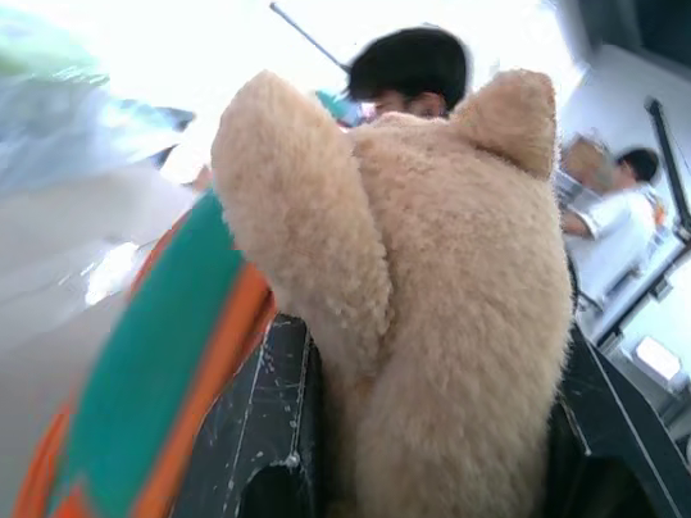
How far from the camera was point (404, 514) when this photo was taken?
0.062m

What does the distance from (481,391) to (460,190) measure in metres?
0.030

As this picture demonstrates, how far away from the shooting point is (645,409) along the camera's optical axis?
59 mm

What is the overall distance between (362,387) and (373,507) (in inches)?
0.60

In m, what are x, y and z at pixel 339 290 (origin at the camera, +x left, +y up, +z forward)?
(0.001, -0.004, 0.067)

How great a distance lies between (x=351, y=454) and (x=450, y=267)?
1.12 inches

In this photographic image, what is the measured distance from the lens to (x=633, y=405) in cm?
5.9

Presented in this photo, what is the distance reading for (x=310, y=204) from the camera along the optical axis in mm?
70

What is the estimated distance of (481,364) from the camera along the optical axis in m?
0.060

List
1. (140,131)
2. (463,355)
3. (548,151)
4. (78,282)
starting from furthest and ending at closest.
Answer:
(140,131) > (78,282) > (548,151) > (463,355)

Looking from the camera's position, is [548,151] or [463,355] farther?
[548,151]

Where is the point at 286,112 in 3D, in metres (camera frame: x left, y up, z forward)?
(0.008, 0.021, 0.072)

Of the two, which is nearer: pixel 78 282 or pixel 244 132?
pixel 244 132

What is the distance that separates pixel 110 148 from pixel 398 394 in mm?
638

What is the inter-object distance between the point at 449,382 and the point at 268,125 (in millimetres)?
42

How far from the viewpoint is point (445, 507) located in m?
0.059

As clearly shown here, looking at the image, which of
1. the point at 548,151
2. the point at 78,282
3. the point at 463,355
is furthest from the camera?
the point at 78,282

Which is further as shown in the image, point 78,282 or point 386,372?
point 78,282

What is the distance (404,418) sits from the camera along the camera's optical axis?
2.45 inches

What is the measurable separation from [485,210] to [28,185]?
0.518 m

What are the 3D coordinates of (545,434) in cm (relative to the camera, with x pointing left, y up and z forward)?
(-2.4, -2.1, 5.9)

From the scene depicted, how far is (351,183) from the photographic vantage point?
0.075 m

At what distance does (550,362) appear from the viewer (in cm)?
6.2
